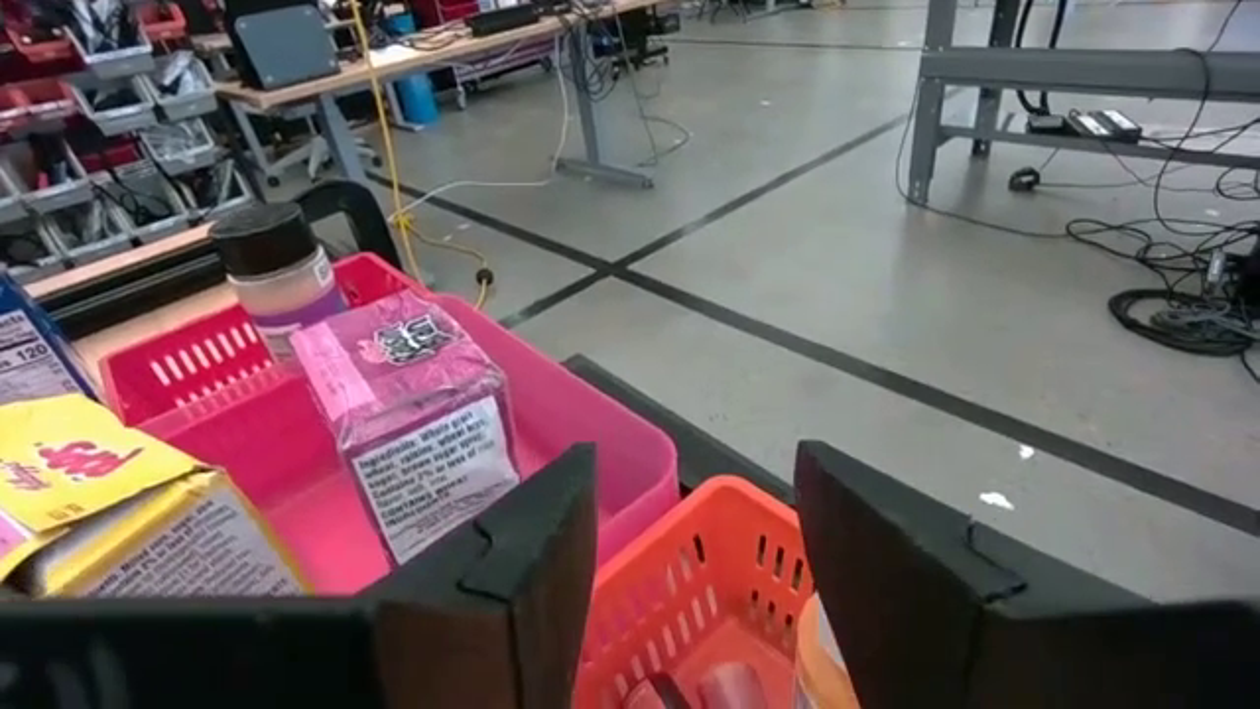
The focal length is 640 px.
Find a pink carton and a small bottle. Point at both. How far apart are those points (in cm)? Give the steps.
Pink carton: pixel (408, 385), depth ~ 15.5 cm
Small bottle: pixel (272, 255), depth ~ 30.7 cm
Difference across the image ~ 13.3 cm
Depth difference = 30.7 - 15.5 = 15.2 cm
Distance = sqrt(difference across the image**2 + depth difference**2) = sqrt(13.3**2 + 15.2**2) = 20.2 cm
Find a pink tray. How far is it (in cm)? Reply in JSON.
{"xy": [178, 385], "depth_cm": 35.6}
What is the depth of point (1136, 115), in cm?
214.7
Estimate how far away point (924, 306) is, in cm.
186.0
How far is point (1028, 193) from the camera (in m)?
2.359
